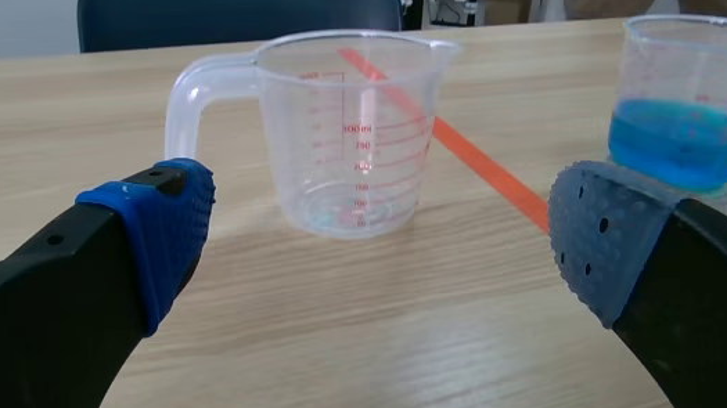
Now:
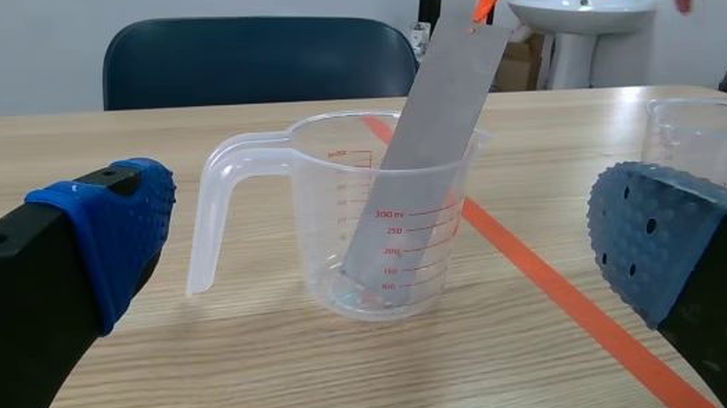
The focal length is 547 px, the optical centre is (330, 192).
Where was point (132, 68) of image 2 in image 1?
[106, 11]
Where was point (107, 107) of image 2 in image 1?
[83, 49]
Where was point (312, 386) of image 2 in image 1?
[287, 300]
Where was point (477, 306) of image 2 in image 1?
[451, 224]
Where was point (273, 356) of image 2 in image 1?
[249, 274]
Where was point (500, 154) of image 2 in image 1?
[481, 84]
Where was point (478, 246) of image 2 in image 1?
[455, 170]
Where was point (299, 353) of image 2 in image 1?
[275, 271]
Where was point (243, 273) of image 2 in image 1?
[220, 200]
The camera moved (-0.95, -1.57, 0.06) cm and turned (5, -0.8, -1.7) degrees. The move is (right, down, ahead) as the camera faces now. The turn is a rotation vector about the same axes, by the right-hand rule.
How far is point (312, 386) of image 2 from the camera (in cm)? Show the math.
Same point in image 1: (287, 300)
Lens distortion: small
Corrected for the turn = (287, 300) rotated by (-5, 0.8, 1.7) degrees = (290, 349)
Parallax in y = 349 - 386 = -37 px
Pixels from centre = 349 - 192 = 157 px
Depth = (focal length * move down - pixels from centre * move ahead) / parallax = (547 * (-1.57) - 157 * 0.06) / (-37) = (-858.79 - 9.42) / (-37) = -868.21 / (-37) = 23.5 cm
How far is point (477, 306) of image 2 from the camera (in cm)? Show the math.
Same point in image 1: (451, 224)
Lens distortion: small
Corrected for the turn = (451, 224) rotated by (-5, 0.8, 1.7) degrees = (458, 276)
Parallax in y = 276 - 306 = -30 px
Pixels from centre = 276 - 192 = 84 px
Depth = (focal length * move down - pixels from centre * move ahead) / parallax = (547 * (-1.57) - 84 * 0.06) / (-30) = (-858.79 - 5.04) / (-30) = -863.83 / (-30) = 28.8 cm
